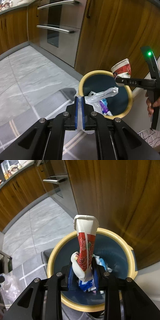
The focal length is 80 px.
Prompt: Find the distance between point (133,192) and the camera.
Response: Approximately 10.1 centimetres.

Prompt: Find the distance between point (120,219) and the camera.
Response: Approximately 18.6 centimetres.

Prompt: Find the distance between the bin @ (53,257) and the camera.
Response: Approximately 23.4 centimetres.

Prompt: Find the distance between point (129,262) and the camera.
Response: Approximately 16.6 centimetres.

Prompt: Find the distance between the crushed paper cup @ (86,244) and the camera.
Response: Approximately 8.8 centimetres.

